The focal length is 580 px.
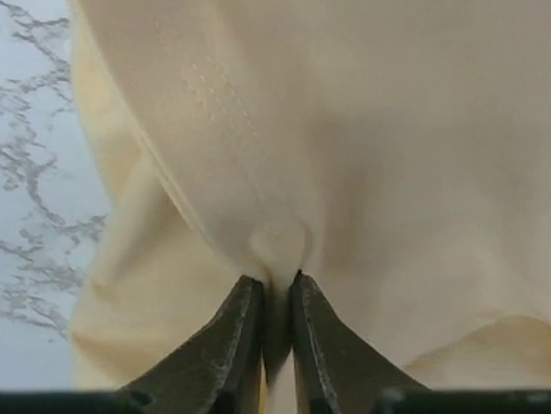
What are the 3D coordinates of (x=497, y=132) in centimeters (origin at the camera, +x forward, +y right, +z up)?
(15.1, 5.8, 2.0)

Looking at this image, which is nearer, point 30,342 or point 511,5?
point 511,5

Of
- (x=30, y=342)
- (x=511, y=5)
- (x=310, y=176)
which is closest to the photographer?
(x=511, y=5)

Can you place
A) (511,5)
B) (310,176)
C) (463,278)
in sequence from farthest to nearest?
(463,278), (310,176), (511,5)

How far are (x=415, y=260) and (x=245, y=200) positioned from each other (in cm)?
6.2

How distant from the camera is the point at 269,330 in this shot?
5.34 inches

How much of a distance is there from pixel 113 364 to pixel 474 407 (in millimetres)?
171

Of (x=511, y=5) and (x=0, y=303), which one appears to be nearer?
(x=511, y=5)

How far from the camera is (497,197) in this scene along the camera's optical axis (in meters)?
0.16

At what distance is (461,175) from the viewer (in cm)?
15.9

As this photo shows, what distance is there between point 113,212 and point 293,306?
0.07 m

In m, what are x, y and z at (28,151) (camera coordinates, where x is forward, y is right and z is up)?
(0.158, -0.067, 0.015)

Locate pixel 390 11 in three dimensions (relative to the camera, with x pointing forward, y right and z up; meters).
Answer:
(0.131, 0.026, 0.045)

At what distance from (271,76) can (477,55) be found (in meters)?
0.05

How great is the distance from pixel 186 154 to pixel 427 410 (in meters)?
0.11

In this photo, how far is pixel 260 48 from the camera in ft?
0.44

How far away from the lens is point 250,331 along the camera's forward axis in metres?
0.11

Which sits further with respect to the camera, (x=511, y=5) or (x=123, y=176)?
(x=123, y=176)

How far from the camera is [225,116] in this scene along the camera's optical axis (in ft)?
0.45

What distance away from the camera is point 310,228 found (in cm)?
15.6

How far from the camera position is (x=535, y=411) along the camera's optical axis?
0.03m

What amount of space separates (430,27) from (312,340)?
79 mm

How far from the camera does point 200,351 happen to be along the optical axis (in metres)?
0.09
